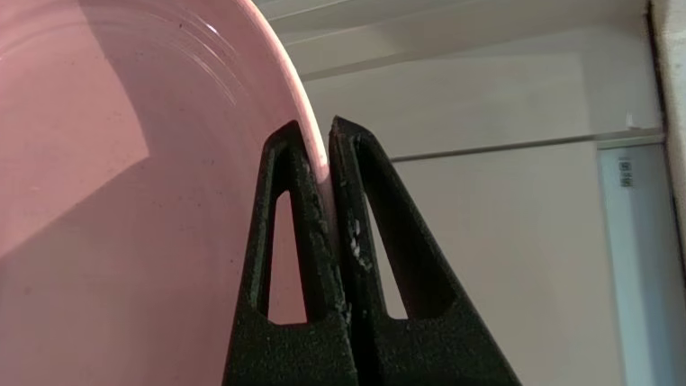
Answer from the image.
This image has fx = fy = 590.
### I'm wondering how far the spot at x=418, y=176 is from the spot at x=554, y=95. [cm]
9.3

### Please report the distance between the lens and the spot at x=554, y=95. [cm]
35.6

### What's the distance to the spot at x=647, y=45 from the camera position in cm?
34.2

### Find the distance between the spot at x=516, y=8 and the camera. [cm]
34.4

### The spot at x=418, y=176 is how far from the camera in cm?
38.2

